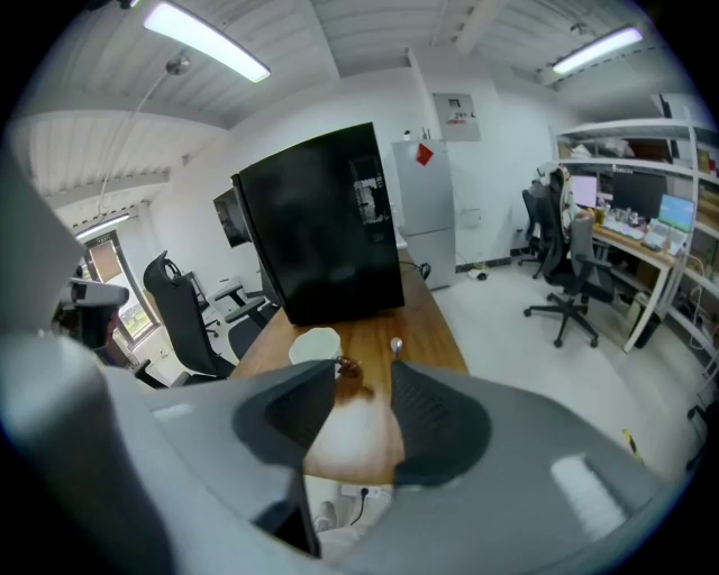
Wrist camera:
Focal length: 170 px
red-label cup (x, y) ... Red-label cup not visible.
